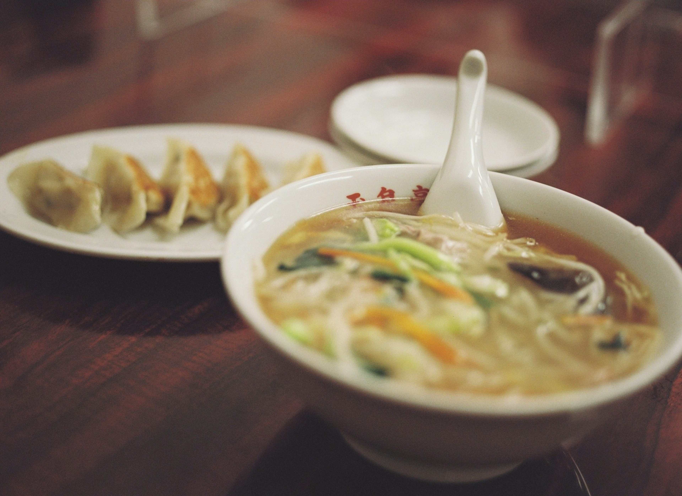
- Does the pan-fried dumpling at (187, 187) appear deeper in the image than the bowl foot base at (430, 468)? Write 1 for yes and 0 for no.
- 1
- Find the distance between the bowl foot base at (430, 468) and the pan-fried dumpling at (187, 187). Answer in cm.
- Best guess: 27.3 cm.
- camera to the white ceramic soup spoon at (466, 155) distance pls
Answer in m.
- I'd estimate 0.449 m.
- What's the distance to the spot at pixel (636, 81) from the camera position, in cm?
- 83.6 cm or so.
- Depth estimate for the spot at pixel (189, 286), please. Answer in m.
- 0.491 m or so.
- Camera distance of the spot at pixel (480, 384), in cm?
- 35.4 cm, roughly.
